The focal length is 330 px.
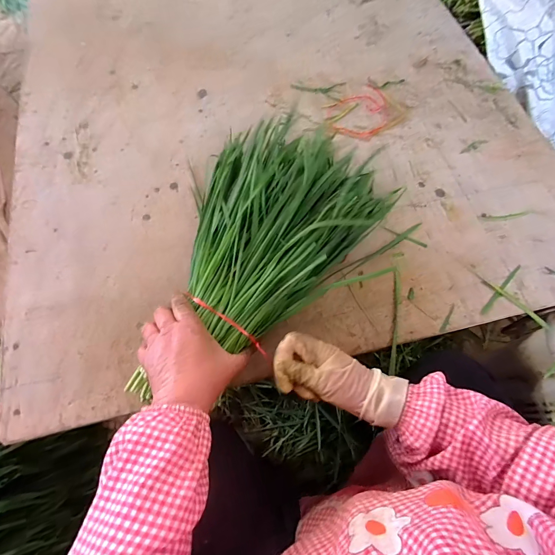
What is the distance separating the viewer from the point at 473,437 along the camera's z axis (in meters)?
0.293

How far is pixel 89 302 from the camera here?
0.442m

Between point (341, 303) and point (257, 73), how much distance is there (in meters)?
0.488

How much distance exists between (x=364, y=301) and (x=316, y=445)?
0.314 meters

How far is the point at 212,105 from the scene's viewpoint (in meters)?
0.602

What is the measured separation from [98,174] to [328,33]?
0.558 metres

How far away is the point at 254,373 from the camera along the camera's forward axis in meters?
0.411

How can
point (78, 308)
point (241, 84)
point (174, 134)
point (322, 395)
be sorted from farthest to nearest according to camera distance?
1. point (241, 84)
2. point (174, 134)
3. point (78, 308)
4. point (322, 395)

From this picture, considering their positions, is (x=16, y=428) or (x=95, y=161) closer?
(x=16, y=428)

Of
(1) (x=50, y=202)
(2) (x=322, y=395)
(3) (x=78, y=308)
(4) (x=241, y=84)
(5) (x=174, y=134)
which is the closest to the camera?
(2) (x=322, y=395)

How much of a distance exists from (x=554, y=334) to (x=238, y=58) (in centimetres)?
72.8

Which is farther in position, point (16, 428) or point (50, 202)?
point (50, 202)

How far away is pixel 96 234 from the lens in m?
0.477

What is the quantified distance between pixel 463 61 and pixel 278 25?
39.1 centimetres

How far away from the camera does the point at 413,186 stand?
0.549 m

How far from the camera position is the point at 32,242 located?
0.468m

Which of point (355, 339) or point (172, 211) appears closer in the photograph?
point (355, 339)

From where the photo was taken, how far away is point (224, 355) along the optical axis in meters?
0.354

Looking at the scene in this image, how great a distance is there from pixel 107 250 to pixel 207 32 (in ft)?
1.711

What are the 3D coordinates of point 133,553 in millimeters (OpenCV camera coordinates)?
(-94, 179, 215)

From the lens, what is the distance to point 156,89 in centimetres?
60.9

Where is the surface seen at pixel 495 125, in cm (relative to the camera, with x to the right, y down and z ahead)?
(40.4, -28.1, 61.2)

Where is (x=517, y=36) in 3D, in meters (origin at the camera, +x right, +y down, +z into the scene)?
(0.470, -0.473, 0.648)
